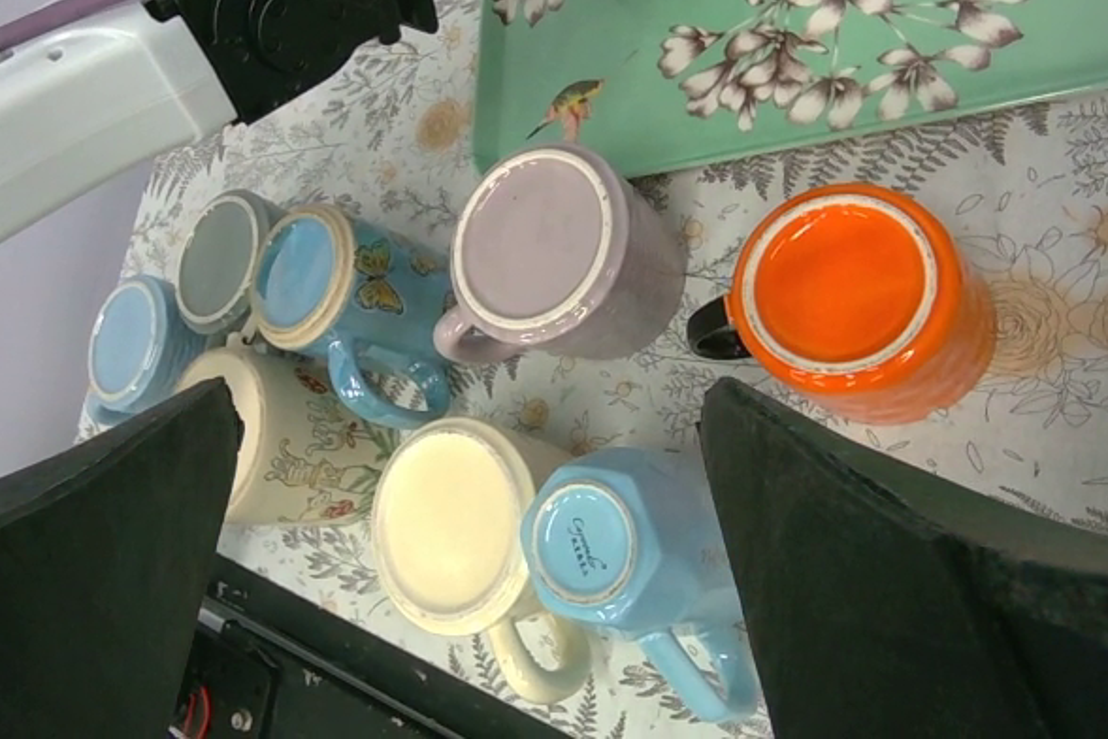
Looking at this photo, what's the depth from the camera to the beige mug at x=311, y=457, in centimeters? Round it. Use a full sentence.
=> The distance from the camera to the beige mug at x=311, y=457 is 47 centimeters.
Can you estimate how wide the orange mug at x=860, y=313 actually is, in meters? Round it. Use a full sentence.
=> The width across the orange mug at x=860, y=313 works out to 0.11 meters.
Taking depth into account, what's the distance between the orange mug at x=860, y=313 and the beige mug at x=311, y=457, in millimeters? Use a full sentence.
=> Taking depth into account, the orange mug at x=860, y=313 and the beige mug at x=311, y=457 are 301 millimeters apart.
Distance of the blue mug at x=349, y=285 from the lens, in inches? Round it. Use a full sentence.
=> The blue mug at x=349, y=285 lies at roughly 17 inches from the camera.
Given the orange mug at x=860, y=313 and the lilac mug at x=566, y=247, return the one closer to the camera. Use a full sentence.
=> Checking the orange mug at x=860, y=313 against the lilac mug at x=566, y=247, the one with less depth is the orange mug.
